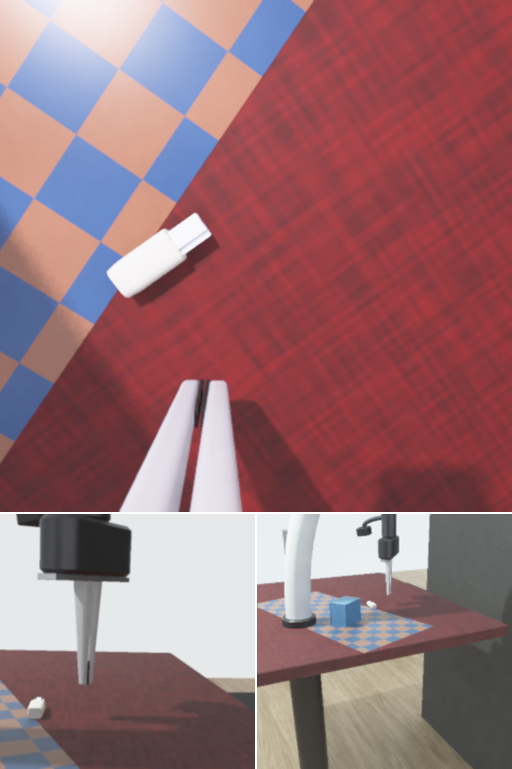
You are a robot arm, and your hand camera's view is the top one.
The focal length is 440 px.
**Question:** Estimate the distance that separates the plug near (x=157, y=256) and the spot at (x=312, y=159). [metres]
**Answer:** 0.082m.

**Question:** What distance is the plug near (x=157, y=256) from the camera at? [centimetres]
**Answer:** 19.1cm.

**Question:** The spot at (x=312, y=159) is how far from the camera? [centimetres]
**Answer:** 20.3cm.

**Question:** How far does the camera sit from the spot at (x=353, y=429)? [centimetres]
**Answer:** 22.0cm.

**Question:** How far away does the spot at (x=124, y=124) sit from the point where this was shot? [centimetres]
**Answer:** 19.6cm.

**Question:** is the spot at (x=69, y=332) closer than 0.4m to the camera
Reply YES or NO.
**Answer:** YES.

